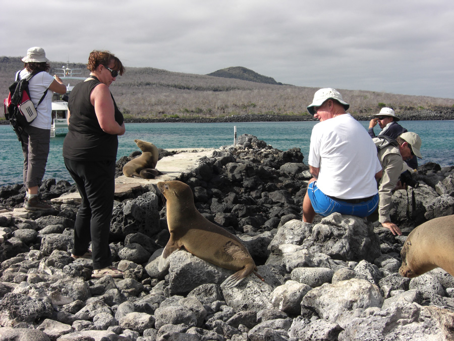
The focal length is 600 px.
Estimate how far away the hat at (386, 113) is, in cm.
670.0
